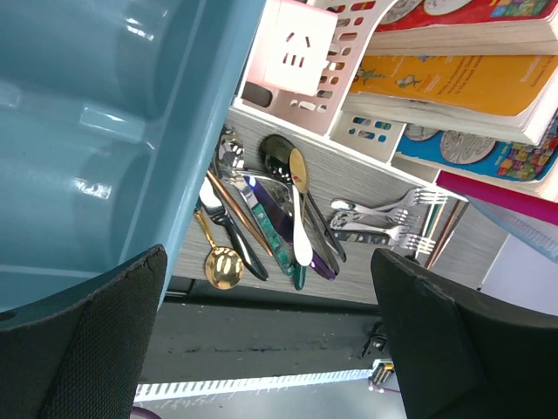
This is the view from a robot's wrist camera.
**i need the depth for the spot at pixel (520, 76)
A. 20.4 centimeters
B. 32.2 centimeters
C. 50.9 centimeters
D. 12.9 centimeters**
A. 20.4 centimeters

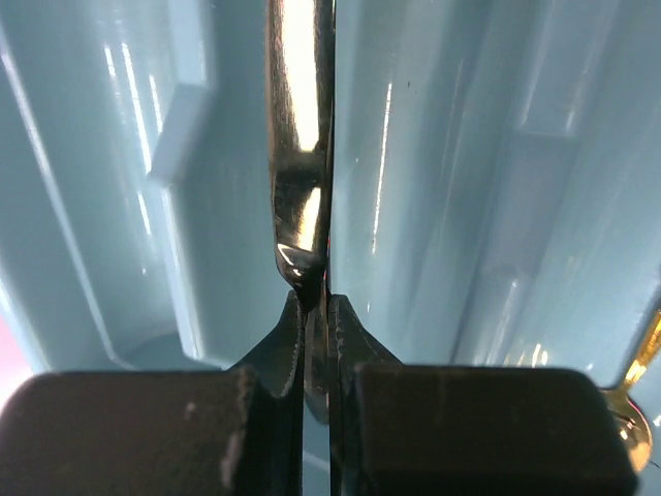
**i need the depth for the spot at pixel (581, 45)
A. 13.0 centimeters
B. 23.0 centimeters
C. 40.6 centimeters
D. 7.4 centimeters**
A. 13.0 centimeters

